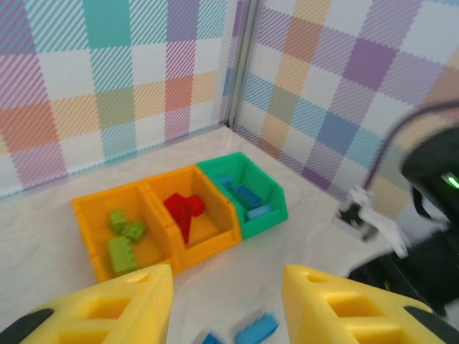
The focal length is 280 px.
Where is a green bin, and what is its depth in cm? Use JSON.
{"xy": [269, 216], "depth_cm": 55.1}
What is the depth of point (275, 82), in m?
0.793
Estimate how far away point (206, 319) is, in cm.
42.3
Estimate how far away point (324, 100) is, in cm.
70.6
